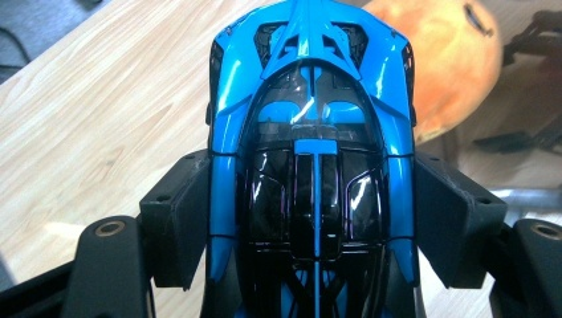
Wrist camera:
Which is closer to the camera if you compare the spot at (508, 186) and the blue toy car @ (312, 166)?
The blue toy car @ (312, 166).
